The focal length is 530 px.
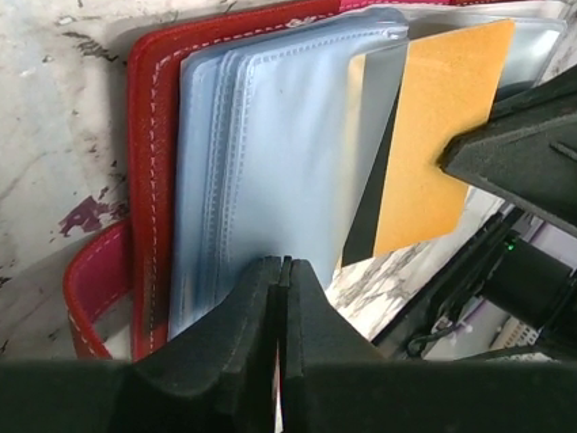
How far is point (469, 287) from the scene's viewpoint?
1.419ft

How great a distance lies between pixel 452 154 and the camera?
6.56 inches

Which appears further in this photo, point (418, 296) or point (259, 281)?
point (418, 296)

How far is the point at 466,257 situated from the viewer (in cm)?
41.3

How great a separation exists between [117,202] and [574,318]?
0.387 meters

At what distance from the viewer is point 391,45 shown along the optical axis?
13.3 centimetres

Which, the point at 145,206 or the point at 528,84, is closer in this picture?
the point at 145,206

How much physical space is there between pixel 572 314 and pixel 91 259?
0.390 metres

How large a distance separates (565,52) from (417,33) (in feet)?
0.743

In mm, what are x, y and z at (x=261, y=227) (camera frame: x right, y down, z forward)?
(-7, 3, 136)

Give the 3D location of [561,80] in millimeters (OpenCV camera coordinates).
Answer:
(91, -45, 172)

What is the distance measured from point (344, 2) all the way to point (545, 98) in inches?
3.23

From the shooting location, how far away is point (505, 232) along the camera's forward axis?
1.476ft

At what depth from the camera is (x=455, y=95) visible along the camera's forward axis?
155mm

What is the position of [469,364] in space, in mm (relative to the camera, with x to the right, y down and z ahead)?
(12, 9, 34)

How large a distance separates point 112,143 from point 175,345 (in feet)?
0.136

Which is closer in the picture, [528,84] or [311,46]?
[311,46]

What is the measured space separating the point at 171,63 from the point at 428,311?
1.155ft

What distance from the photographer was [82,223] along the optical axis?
108 mm

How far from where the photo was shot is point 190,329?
0.307 feet

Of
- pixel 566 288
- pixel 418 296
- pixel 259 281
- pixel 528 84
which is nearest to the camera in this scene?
pixel 259 281

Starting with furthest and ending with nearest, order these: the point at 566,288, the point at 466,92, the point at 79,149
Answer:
1. the point at 566,288
2. the point at 466,92
3. the point at 79,149

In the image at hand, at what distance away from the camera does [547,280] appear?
16.67 inches
